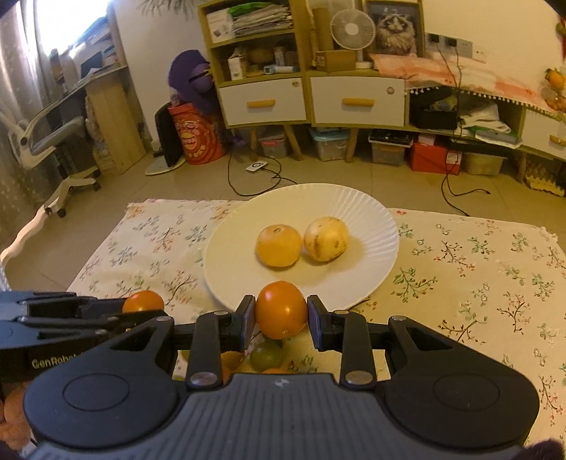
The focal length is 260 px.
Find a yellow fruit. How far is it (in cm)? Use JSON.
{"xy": [278, 245], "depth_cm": 27.7}
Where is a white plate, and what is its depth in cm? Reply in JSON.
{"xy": [342, 281], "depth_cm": 24.4}
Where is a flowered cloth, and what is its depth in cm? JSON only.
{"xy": [488, 283], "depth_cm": 23.0}
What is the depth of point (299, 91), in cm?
90.1
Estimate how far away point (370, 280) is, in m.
0.221
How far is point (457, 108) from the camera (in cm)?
72.0
